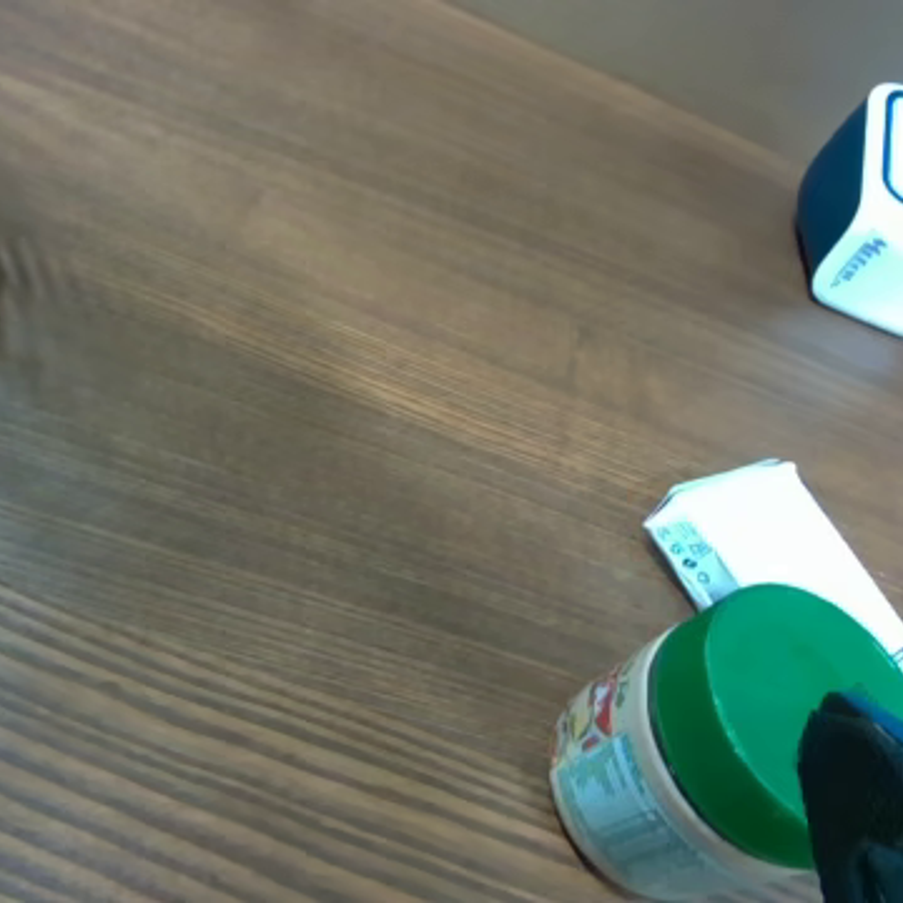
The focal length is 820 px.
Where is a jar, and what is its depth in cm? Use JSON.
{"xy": [673, 776], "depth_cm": 19.9}
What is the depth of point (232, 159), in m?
0.39
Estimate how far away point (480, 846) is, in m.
0.24
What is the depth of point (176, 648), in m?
0.24
